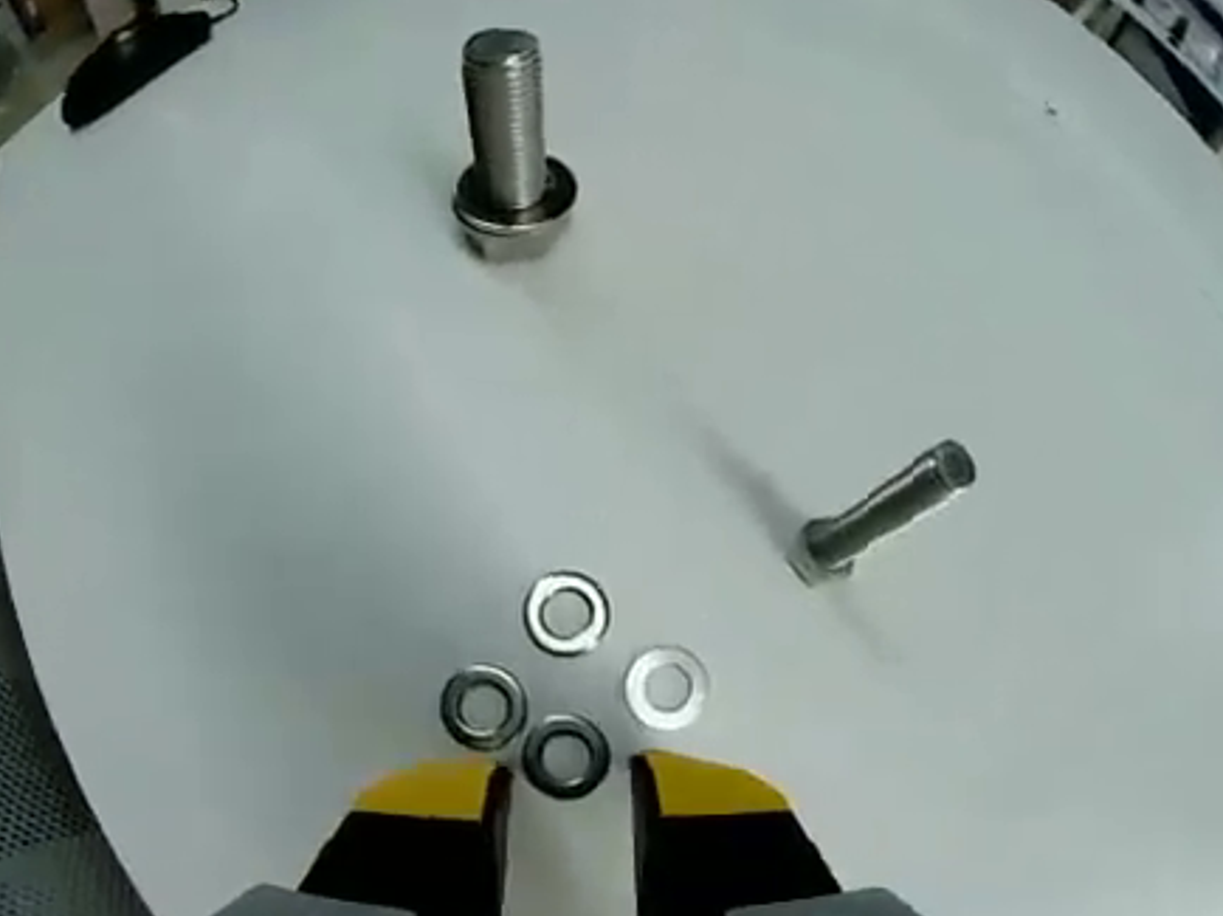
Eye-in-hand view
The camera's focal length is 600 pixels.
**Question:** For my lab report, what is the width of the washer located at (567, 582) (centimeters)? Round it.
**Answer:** 2 centimetres

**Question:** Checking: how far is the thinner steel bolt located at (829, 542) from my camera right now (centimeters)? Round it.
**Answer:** 13 centimetres

